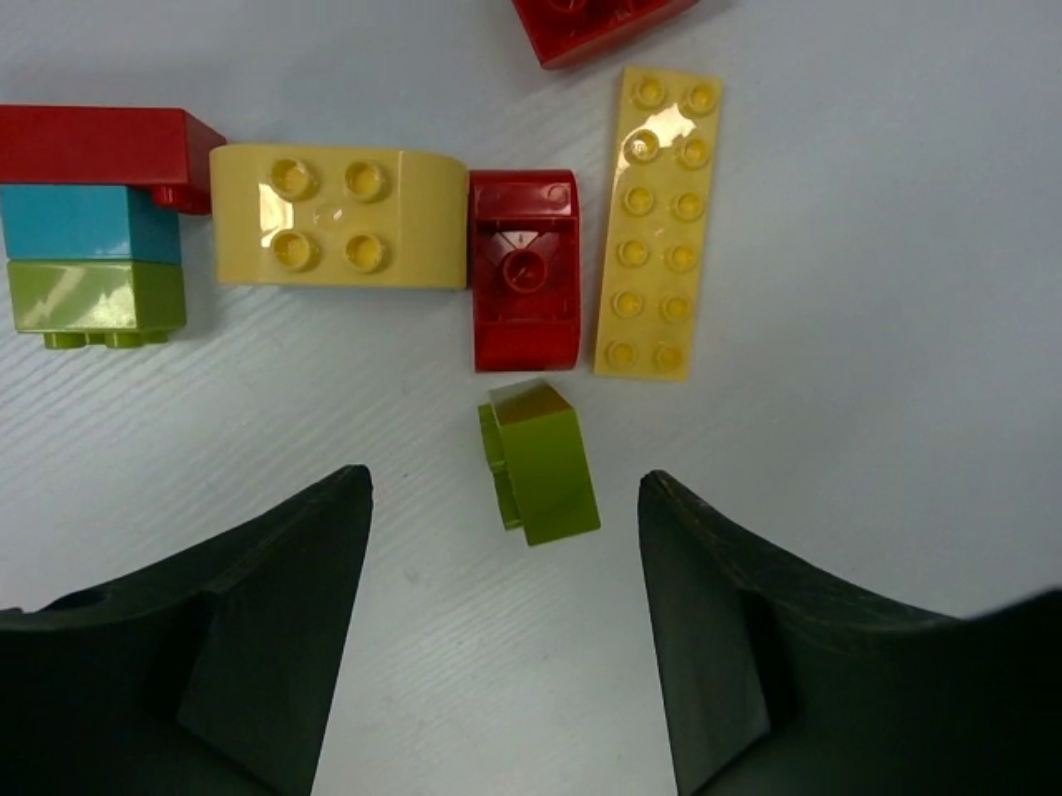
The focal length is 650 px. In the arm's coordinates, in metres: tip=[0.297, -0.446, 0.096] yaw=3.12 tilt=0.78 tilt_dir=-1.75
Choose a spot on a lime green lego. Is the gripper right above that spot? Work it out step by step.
Lime green lego: pixel (533, 440)
Where the gripper would land: (482, 449)
Gap right in the picture ≈ 0.009 m
Gap up in the picture ≈ 0.009 m
Picture right, in the arm's axes = (cos(yaw), sin(yaw)) = (cos(3.12), sin(3.12)) = (-1.000, 0.022)
Picture up, in the arm's axes = (-sin(yaw), cos(yaw)) = (-0.022, -1.000)
Move = gap right × picture right + gap up × picture up = 0.009 × (-1.000, 0.022) + 0.009 × (-0.022, -1.000) = (-0.009, -0.009) m
New position = tip + move = (0.297, -0.446) + (-0.009, -0.009) = (0.288, -0.455) m
Distance to move = √((-0.009)² + (-0.009)²) = 0.013 m
Lined up (within 0.02 m)? 0.013 < 0.02, so yes
